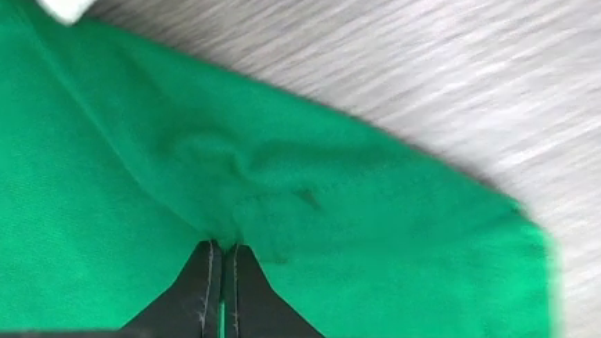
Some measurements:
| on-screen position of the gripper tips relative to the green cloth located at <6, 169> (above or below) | below |
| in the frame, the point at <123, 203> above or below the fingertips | above |
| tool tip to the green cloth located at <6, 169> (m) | 0.07 |
